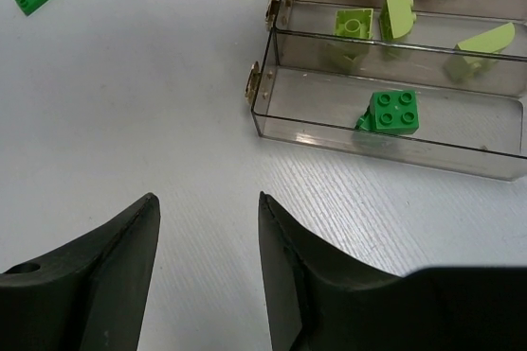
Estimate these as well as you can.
Q: When the lime-green lego at (461, 66) is dragged toward the photo's centre, which side of it leads, right or left?
A: left
Q: The lime-green lego at (461, 66) should sit in the middle of the final image. Adding canvas is not allowed, only trimming: which side, right or left?
A: left
